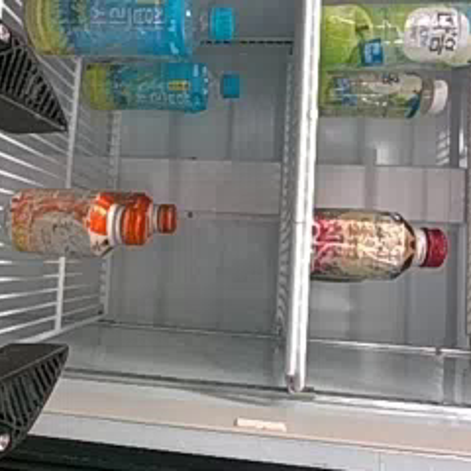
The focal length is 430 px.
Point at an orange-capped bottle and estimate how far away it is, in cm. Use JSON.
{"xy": [73, 222], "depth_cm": 39.7}
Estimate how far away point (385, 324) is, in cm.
66.3
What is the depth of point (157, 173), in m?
0.706
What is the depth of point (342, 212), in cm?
39.7
